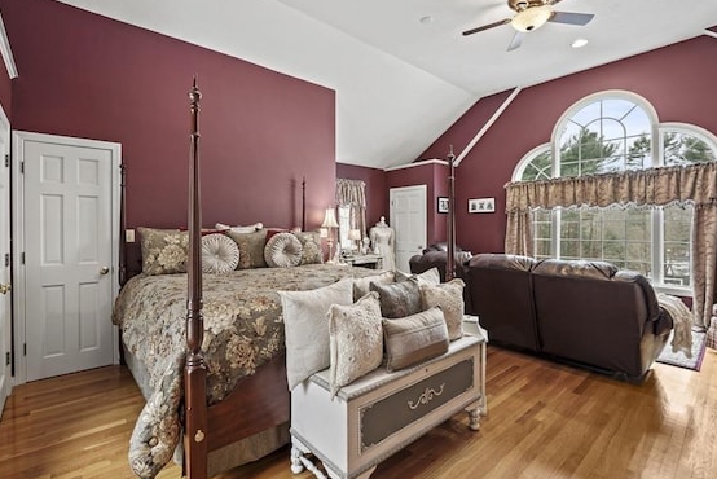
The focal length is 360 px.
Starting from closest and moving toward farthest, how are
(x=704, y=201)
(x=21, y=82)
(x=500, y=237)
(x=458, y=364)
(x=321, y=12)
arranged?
(x=458, y=364)
(x=21, y=82)
(x=321, y=12)
(x=704, y=201)
(x=500, y=237)

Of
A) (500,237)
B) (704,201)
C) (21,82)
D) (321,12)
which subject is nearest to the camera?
(21,82)

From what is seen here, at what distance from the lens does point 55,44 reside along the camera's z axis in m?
2.82

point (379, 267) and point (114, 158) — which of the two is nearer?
point (114, 158)

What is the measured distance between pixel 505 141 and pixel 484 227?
1.49 metres

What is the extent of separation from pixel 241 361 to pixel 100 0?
3.36 meters

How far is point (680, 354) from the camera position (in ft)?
11.8

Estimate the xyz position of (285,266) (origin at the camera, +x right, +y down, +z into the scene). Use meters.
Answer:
(-0.70, 0.25, 3.38)

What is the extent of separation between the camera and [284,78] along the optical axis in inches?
173

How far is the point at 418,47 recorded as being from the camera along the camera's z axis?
444cm

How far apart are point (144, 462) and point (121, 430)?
0.98 meters

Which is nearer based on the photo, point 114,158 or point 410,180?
point 114,158

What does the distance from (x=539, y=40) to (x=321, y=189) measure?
3.22m

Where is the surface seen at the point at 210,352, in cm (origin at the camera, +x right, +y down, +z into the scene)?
(-68, 52, 162)

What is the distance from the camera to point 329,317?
5.48 feet

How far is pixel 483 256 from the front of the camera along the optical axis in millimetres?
3479

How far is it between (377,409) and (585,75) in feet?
18.9

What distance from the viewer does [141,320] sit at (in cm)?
220

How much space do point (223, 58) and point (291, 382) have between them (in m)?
3.61

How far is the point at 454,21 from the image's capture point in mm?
3848

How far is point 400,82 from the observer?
17.3ft

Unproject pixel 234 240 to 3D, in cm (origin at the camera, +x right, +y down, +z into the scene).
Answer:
(-115, 0, 325)

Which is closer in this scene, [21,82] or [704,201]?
[21,82]
